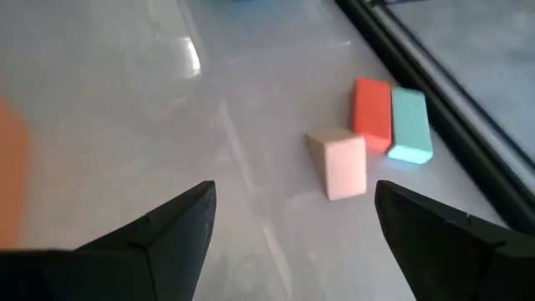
Q1. Judging by the picture, is the light-blue block at (411, 150) right of the gripper or left of it?
A1. Right.

Q2. Considering only down and up in the image, which one brings the gripper closer to the red block at (372, 104)?
A2. Up.

Q3. If we moved the red block at (372, 104) instead of the camera, which way sideways would it need to go to be horizontally centred in the photo?
A3. Left.

Q4. Against the red block at (372, 104), is the light-blue block at (411, 150) down or up in the picture?
A4. Down.

